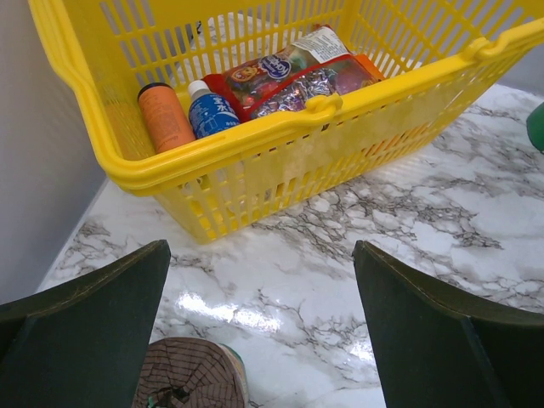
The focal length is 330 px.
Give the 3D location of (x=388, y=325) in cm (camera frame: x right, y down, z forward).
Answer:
(3.7, 3.8, 10.8)

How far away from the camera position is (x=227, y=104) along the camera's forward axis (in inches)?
17.99

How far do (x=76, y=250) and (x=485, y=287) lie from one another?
0.53 m

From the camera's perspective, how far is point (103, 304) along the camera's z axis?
0.09m

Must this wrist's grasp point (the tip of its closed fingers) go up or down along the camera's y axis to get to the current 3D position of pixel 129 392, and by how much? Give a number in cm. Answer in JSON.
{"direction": "down", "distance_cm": 4.3}

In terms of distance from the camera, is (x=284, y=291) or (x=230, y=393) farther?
(x=284, y=291)

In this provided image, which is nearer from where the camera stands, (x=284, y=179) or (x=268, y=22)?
(x=284, y=179)

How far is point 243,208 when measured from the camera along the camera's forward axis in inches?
14.37

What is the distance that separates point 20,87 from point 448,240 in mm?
540

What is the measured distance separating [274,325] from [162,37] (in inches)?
15.72

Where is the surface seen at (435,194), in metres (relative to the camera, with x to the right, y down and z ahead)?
(0.236, -0.020, 0.485)

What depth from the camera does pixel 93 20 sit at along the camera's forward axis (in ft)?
1.22

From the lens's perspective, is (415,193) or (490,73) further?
(415,193)

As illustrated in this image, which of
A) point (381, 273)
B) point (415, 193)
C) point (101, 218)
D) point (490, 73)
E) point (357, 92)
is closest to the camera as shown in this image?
point (381, 273)

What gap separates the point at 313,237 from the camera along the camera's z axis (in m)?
0.44

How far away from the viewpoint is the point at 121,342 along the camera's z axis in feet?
0.34

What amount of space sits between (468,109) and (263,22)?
372 millimetres

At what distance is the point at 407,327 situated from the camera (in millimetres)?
93

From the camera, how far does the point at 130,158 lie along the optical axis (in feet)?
0.77

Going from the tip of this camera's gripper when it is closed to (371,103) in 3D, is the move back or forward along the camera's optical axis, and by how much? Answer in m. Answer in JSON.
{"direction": "forward", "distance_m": 0.096}

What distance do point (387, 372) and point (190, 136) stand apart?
390mm

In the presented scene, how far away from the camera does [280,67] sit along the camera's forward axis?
46.9 centimetres

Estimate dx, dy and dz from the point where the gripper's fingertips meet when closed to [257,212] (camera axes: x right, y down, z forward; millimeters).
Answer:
(-13, -14, 256)

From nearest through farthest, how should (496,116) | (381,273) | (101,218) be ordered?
(381,273) → (101,218) → (496,116)

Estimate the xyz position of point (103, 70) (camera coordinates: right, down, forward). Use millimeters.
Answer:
(-158, -128, 305)

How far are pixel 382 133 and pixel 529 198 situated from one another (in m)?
0.31

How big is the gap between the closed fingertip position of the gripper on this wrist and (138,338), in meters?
0.06
